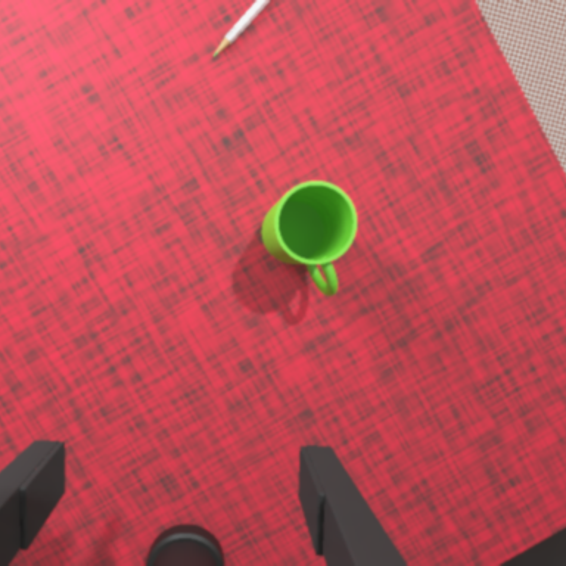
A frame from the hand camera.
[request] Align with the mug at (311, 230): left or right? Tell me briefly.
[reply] It's right for the mug at (311, 230).
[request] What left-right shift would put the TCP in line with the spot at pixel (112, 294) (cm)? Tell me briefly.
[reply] For the spot at pixel (112, 294): 11.5 cm left.
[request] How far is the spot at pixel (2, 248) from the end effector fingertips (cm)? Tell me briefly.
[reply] The spot at pixel (2, 248) is 43.1 cm away.
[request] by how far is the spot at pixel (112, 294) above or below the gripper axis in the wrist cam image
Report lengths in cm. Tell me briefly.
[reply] Estimate: 1.0 cm up.
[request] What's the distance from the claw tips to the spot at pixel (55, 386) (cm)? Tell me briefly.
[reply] I'd put it at 40.7 cm.
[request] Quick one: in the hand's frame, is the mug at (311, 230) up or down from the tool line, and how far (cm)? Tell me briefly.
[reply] Offset is 8.1 cm up.
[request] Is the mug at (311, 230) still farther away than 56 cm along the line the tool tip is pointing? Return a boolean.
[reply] False
